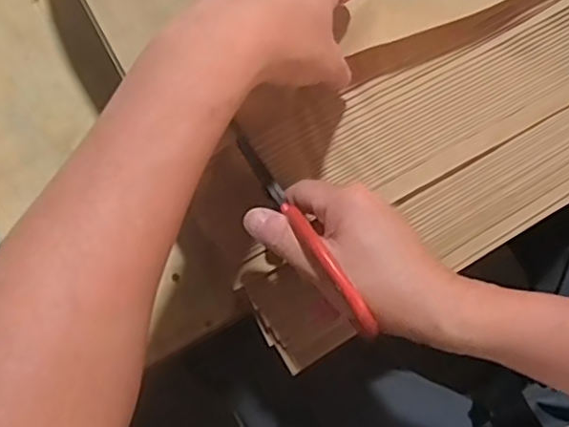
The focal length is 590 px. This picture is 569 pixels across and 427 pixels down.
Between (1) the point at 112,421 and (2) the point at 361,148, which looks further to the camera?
(2) the point at 361,148

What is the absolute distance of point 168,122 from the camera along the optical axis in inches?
9.73

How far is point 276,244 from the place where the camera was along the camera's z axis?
354 mm

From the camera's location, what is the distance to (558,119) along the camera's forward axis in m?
0.458

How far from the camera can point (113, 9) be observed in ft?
1.320

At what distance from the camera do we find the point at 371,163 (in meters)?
0.426

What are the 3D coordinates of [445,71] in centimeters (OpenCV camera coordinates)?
(12.1, -10.8, 42.6)

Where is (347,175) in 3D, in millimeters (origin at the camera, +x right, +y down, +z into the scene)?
(46, -29, 426)

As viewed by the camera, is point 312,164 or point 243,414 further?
point 243,414

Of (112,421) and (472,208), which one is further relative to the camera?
(472,208)

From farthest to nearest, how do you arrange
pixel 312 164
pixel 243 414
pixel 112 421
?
pixel 243 414
pixel 312 164
pixel 112 421

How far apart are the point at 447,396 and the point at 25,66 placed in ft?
1.661

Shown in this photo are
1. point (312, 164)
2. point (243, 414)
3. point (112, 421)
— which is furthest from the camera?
point (243, 414)

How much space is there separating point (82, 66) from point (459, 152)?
34.6cm

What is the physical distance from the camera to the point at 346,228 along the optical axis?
338mm

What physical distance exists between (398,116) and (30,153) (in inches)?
12.52

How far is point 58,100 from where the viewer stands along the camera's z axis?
0.534m

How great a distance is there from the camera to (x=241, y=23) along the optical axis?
0.272 meters

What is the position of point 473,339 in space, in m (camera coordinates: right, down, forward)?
(0.100, 0.065, 0.316)

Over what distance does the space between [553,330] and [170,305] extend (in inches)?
11.25

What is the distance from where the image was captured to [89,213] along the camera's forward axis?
0.230 meters

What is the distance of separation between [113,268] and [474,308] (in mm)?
194

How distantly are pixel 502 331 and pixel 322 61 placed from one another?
17.4cm
